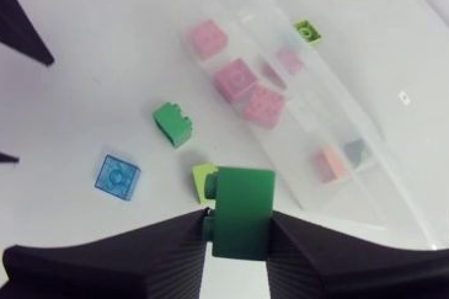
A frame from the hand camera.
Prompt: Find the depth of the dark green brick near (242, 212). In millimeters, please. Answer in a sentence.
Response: In this image, the depth of the dark green brick near (242, 212) is roughly 93 millimeters.

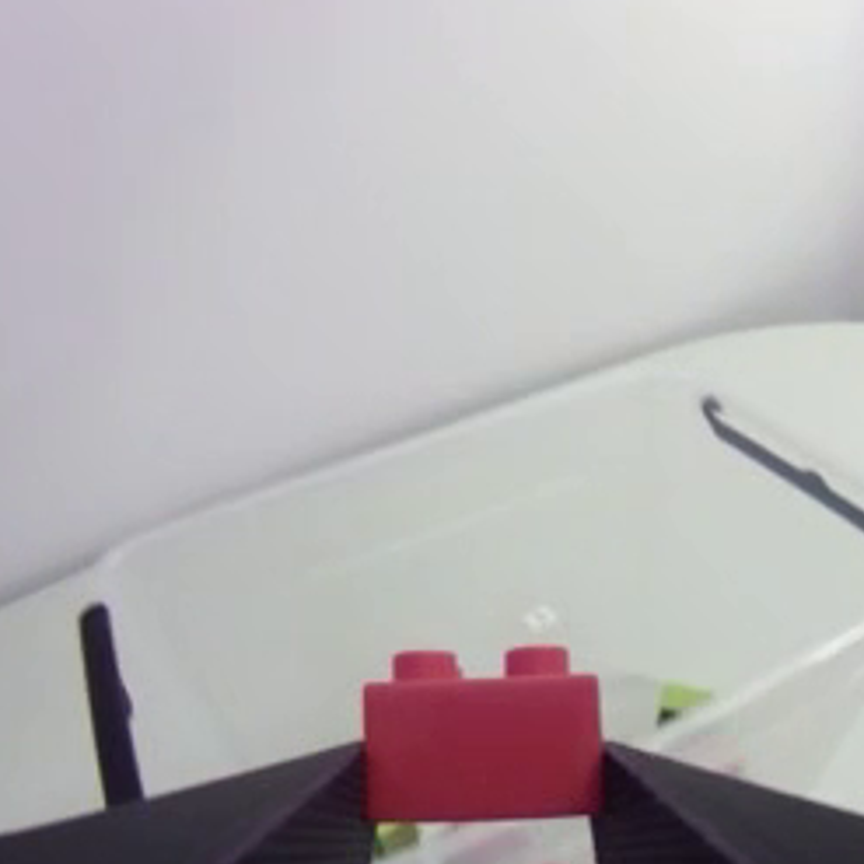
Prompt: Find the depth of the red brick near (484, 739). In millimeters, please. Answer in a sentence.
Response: In this image, the depth of the red brick near (484, 739) is roughly 104 millimeters.

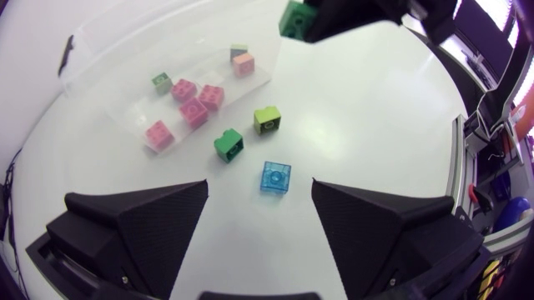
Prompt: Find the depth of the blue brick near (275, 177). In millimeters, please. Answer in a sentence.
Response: In this image, the depth of the blue brick near (275, 177) is roughly 215 millimeters.

